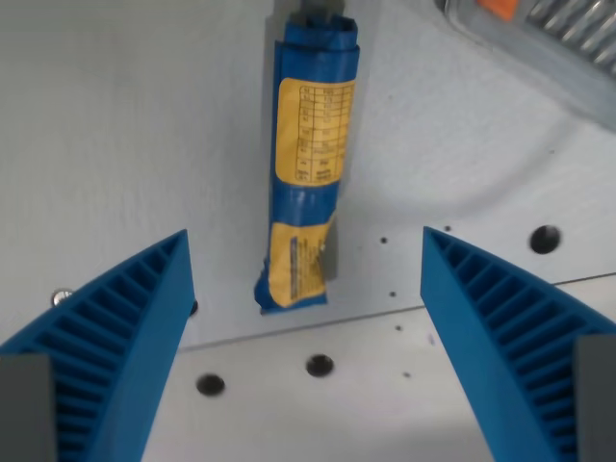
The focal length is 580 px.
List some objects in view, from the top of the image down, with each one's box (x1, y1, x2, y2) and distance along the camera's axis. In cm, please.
clear plastic case: [436, 0, 616, 131]; 27.3 cm
blue rolled plastic pouch: [254, 15, 359, 314]; 24.9 cm

